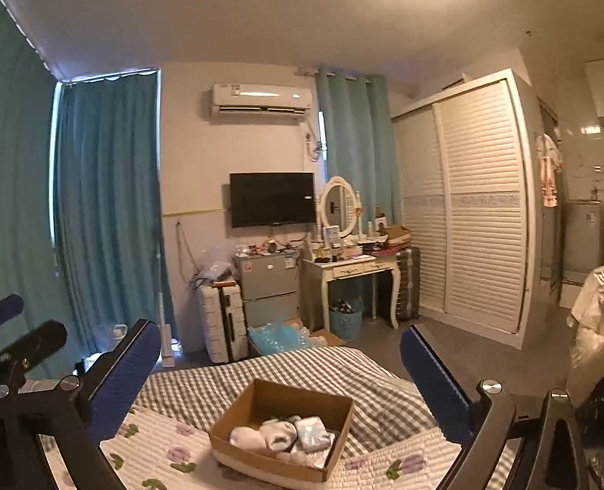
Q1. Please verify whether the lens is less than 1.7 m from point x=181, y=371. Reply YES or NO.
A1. YES

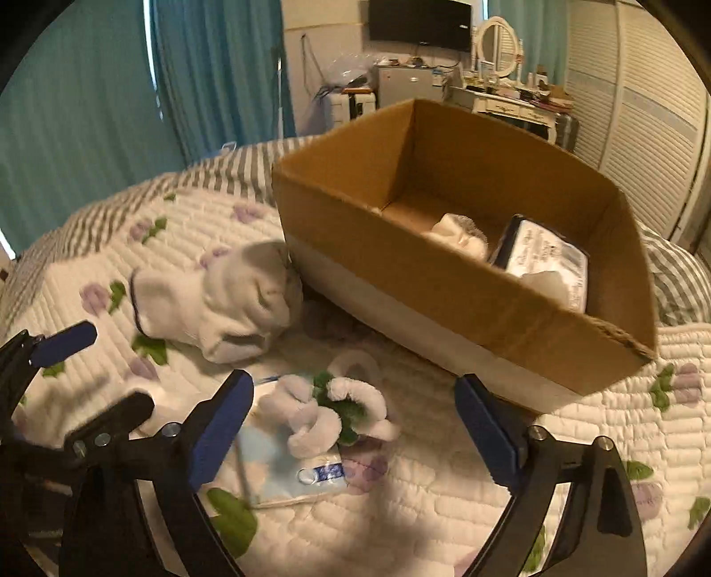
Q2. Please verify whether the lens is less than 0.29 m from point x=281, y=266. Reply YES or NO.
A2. YES

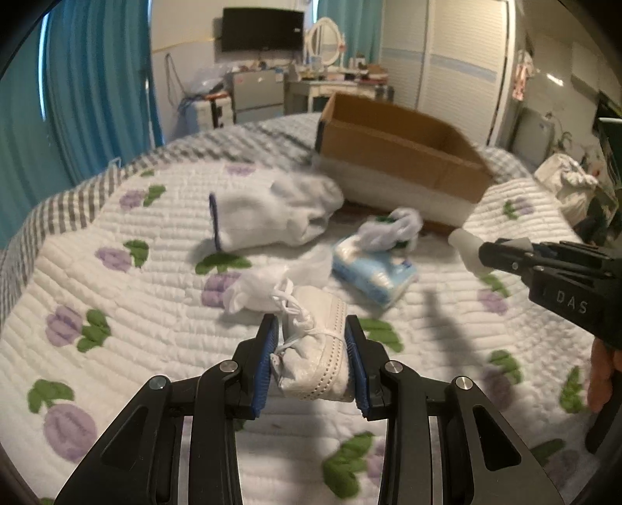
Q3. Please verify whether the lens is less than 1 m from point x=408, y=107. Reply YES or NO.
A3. NO

